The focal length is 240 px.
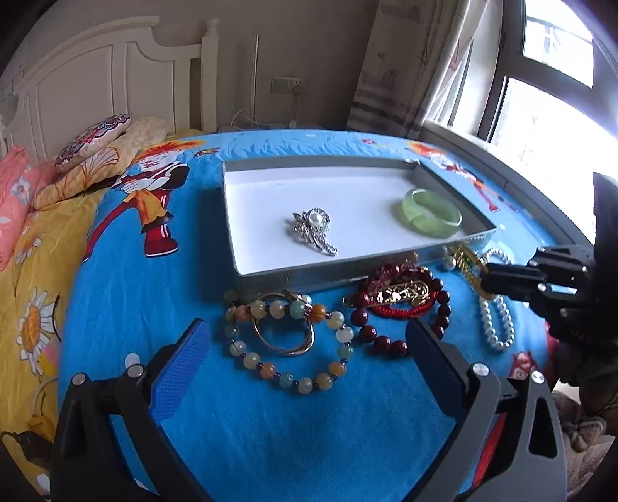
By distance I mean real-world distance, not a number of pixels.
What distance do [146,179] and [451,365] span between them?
36.3cm

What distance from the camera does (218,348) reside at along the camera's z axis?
129 millimetres

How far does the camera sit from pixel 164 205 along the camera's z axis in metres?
0.224

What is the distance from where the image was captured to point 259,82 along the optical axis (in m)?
0.883

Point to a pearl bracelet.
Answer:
(498, 320)

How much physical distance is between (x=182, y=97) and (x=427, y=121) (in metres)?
1.018

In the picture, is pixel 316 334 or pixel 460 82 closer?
pixel 316 334

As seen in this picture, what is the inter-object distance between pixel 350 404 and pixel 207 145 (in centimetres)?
42.0

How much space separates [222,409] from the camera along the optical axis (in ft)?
0.339

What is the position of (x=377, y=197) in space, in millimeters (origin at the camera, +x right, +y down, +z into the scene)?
(84, -69, 275)

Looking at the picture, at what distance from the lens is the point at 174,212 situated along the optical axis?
8.52 inches

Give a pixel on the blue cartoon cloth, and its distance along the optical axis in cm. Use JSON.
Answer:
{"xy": [270, 417], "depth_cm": 10.5}

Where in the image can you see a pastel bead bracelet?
(288, 340)

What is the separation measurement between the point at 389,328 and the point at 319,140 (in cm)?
38.3

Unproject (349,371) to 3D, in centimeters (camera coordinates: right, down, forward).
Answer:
(2.5, 7.0, 12.9)

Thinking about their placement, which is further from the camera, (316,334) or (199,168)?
(199,168)

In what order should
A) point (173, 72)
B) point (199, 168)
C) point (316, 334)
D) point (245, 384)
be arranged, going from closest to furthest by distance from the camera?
point (245, 384)
point (316, 334)
point (199, 168)
point (173, 72)

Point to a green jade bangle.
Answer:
[432,212]

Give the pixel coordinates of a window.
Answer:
(549, 115)

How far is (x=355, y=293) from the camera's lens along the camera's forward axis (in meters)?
0.158

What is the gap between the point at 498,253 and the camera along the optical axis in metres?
0.236

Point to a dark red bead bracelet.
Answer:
(402, 308)

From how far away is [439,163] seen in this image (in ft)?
1.505
